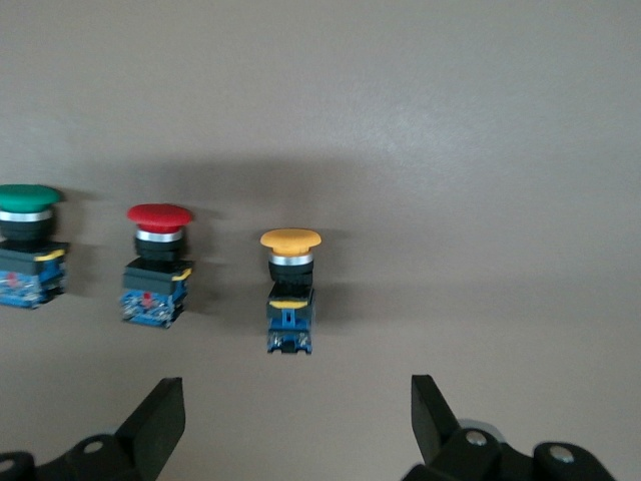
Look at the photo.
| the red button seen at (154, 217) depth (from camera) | 24 centimeters |
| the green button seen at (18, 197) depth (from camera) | 24 centimeters |
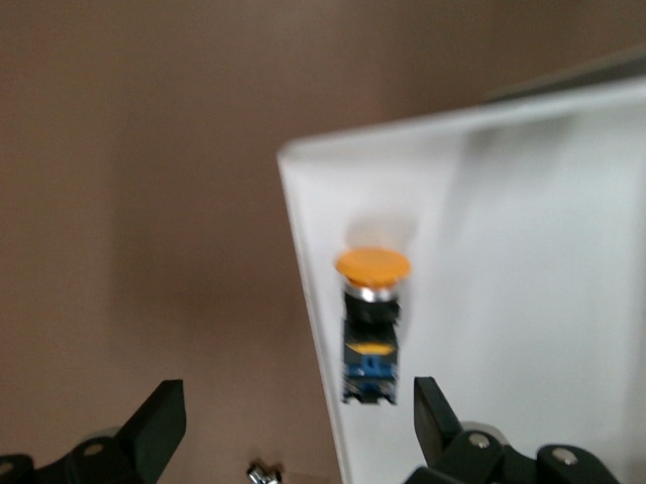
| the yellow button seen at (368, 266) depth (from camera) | 25 centimeters |
